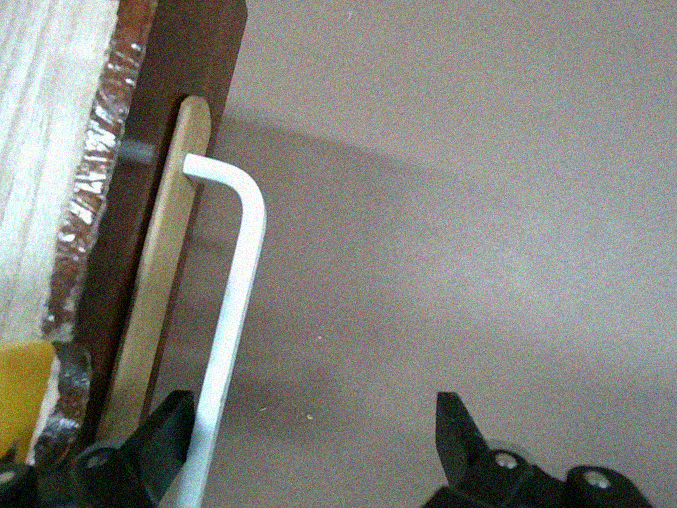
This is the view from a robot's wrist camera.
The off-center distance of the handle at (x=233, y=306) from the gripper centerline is 2.6 centimeters to the left.
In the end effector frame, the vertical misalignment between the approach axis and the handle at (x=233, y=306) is 4.8 centimeters up.
